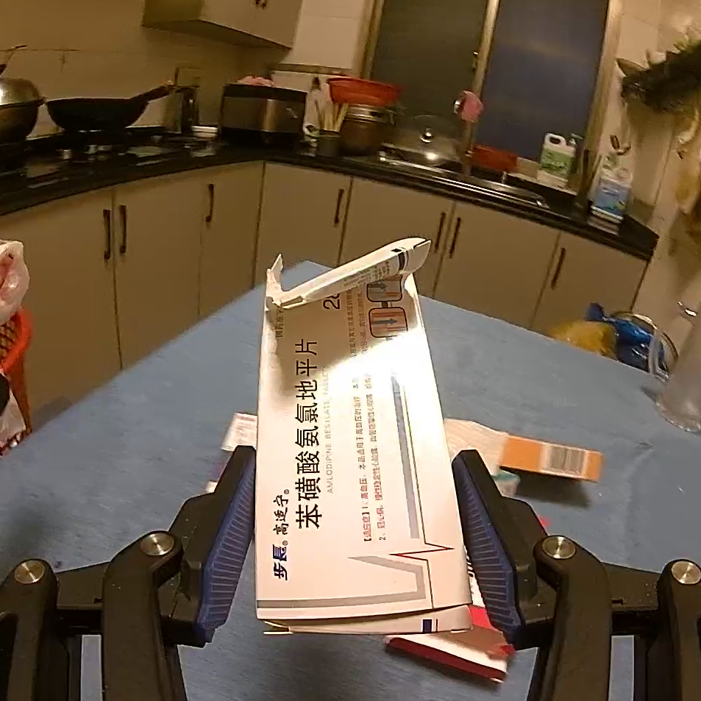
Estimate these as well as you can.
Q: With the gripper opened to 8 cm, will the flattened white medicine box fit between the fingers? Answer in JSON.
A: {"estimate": true}
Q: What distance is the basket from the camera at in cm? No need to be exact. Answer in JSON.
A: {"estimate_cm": 35}
